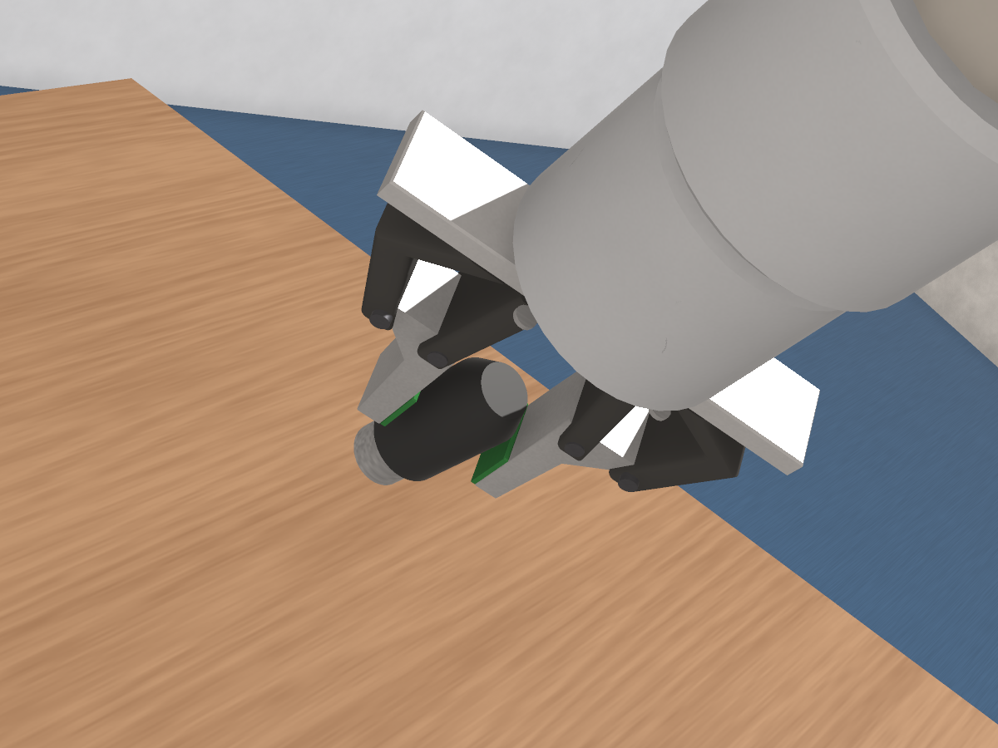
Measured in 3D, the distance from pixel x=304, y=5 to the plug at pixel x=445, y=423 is 233.5 cm.
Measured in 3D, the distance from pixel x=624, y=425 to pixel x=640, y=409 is 0.7 cm.
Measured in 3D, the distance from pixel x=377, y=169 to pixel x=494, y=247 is 242.6 cm.
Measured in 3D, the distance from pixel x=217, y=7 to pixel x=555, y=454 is 227.8 cm.
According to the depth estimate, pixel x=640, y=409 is 42.2 cm from the camera.
